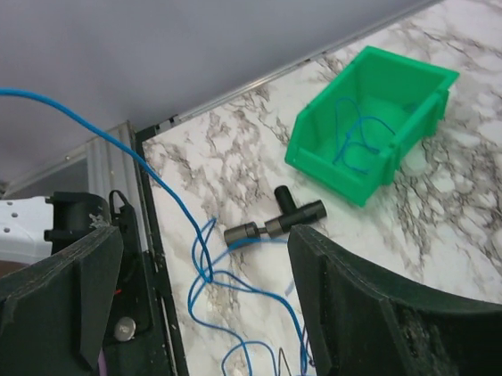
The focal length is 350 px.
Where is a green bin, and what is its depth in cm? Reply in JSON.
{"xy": [383, 102], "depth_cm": 49.2}
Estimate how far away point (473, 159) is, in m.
0.41
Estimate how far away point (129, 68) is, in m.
0.58
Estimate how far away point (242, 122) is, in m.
0.57
